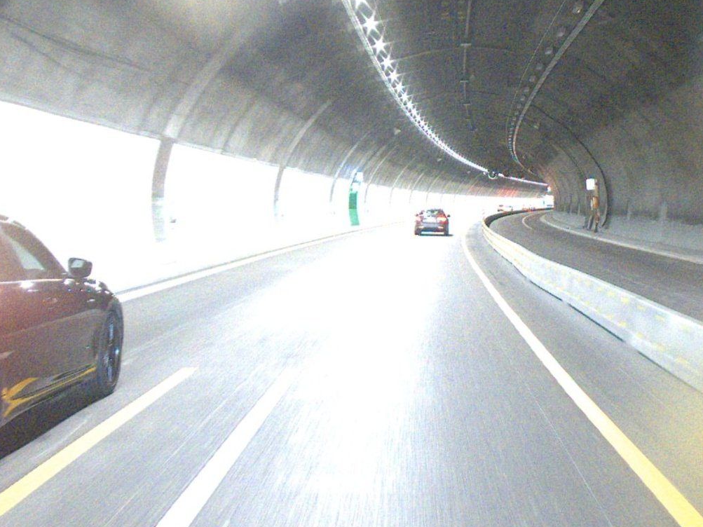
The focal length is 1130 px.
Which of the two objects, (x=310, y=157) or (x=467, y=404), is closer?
(x=467, y=404)

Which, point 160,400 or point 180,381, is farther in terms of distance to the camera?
point 180,381

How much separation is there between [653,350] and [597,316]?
13.0 feet

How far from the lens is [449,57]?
52.2m

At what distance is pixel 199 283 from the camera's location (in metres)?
22.8

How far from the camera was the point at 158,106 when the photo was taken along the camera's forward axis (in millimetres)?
26887

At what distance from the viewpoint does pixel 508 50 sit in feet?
161

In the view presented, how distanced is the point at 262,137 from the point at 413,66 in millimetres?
12846

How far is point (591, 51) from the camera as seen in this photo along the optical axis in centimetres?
4170

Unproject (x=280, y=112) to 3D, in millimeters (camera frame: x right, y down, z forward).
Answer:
(-2607, -5287, 41687)

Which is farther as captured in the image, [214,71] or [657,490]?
[214,71]

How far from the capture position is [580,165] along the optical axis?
77638 mm

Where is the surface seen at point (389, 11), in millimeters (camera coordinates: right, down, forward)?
(1256, -7950, 37171)

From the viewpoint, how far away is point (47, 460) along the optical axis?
7.06 metres

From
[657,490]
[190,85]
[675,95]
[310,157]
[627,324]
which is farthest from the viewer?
[310,157]

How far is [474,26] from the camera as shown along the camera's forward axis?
43.0 metres

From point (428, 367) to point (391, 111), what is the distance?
56.4 m

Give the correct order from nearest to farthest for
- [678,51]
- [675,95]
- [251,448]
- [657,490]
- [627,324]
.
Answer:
[657,490] → [251,448] → [627,324] → [678,51] → [675,95]

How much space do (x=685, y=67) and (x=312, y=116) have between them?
1884 centimetres

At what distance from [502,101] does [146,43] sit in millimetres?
51312

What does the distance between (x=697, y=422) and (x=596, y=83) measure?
4068cm

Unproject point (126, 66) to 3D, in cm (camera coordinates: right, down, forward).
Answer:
(-450, -376, 2289)

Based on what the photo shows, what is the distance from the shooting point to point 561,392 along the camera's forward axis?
369 inches
